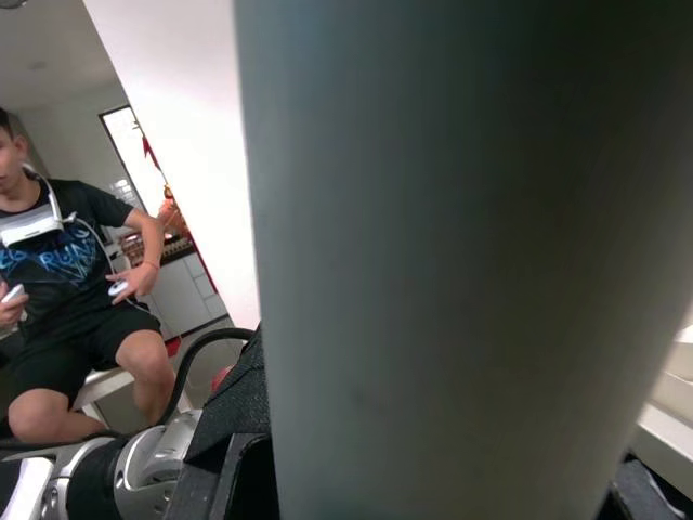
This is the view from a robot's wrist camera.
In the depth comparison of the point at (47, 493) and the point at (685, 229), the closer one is the point at (685, 229).
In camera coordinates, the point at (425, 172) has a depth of four centimetres.
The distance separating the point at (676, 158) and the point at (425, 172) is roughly two centimetres.
